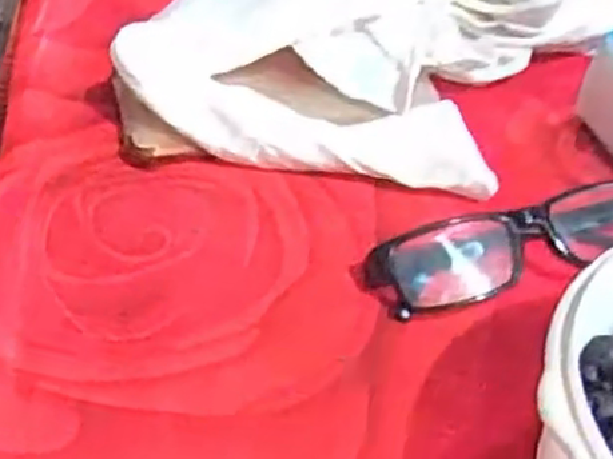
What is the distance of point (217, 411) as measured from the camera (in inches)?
13.81

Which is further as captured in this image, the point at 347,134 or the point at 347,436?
the point at 347,134

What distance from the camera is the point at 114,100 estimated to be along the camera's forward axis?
1.612ft

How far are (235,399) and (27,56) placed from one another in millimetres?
251

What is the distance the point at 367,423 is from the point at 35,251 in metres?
0.158

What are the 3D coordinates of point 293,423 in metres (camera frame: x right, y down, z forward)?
(-0.005, 0.073, 0.353)

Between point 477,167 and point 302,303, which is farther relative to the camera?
point 477,167

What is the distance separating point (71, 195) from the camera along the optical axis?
1.396 ft

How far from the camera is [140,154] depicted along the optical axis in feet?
1.499

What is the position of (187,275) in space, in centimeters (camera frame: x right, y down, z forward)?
(-5.1, 2.0, 39.5)

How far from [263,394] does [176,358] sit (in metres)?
0.037

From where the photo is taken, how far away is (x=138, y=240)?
40.8 cm

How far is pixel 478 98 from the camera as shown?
51.4cm

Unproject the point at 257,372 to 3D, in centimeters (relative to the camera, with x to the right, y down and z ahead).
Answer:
(-2.0, 5.6, 36.6)

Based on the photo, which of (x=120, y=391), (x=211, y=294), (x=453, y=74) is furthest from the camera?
(x=453, y=74)

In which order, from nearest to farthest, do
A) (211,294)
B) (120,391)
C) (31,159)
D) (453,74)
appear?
(120,391), (211,294), (31,159), (453,74)

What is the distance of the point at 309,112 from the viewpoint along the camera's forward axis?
473 mm

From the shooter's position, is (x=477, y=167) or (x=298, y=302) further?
(x=477, y=167)

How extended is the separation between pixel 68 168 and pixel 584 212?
0.240 metres

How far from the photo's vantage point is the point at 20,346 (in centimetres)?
36.1

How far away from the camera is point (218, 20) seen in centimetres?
47.8

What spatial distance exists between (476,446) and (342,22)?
0.234 metres

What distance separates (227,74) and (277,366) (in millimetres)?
170
